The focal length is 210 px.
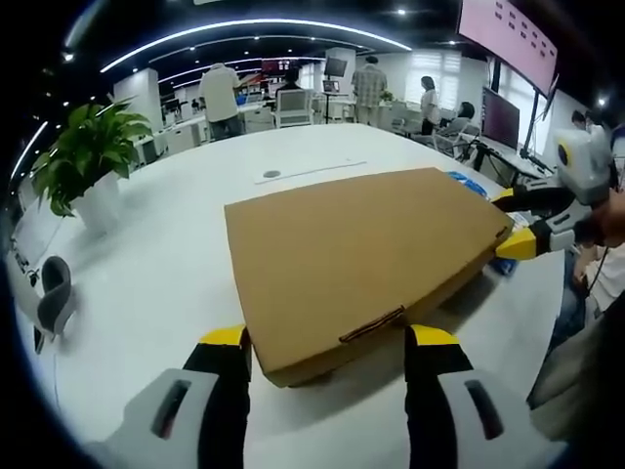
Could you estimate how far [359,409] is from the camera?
0.408 feet

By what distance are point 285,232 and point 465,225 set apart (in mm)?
164

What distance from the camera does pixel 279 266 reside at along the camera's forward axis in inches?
4.92

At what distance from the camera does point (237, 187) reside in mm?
408

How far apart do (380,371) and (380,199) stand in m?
0.160

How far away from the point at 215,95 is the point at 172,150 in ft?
3.436

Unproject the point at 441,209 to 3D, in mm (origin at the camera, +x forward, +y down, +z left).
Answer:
(183, -29, -118)

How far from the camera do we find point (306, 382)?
144mm

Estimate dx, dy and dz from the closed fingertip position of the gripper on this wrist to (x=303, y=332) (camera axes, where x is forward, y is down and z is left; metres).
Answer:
(-0.032, -0.005, 0.008)

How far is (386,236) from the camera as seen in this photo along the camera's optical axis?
149mm

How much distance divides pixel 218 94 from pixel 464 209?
266.0 cm

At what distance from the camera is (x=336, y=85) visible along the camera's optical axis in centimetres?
291.0

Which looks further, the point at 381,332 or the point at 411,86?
the point at 411,86

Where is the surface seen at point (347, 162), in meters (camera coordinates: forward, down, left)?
(0.517, -0.199, -0.060)

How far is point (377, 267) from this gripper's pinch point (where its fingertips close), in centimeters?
4.8

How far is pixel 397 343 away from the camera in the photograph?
17.2 centimetres

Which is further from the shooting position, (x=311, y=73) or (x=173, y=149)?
(x=311, y=73)

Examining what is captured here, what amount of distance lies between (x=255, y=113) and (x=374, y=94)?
192.2 centimetres

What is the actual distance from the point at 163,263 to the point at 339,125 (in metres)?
1.030

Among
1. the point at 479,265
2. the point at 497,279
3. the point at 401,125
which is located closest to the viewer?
the point at 479,265

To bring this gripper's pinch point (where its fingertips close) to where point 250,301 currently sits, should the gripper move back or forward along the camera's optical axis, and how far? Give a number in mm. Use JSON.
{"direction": "back", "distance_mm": 19}

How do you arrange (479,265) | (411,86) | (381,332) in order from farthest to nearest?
(411,86)
(479,265)
(381,332)

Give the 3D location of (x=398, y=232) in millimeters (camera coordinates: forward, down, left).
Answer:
(154, -5, -58)

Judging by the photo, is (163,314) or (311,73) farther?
(311,73)

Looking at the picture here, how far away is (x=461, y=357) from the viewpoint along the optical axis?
0.216ft

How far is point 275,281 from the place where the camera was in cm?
11.6

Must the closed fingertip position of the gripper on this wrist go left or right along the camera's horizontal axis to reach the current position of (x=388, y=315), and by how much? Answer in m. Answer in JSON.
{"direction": "right", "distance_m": 0.036}
